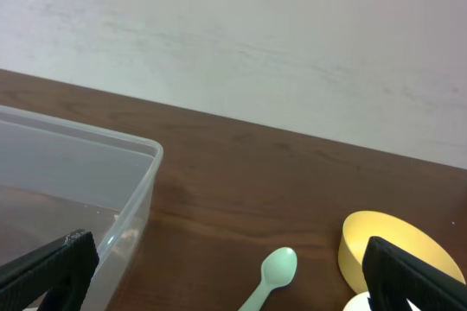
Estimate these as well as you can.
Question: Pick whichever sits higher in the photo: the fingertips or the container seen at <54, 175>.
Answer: The container seen at <54, 175>.

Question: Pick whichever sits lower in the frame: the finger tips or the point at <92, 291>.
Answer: The point at <92, 291>.

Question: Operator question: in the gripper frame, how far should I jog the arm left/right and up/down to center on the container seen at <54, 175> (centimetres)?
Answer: 20.0 left, 8.5 down

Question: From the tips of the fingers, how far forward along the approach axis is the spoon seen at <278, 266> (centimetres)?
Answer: 14.9

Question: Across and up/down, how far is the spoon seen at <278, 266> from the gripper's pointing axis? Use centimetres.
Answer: 5.5 right, 16.0 down

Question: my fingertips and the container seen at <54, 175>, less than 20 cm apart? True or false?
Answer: False.

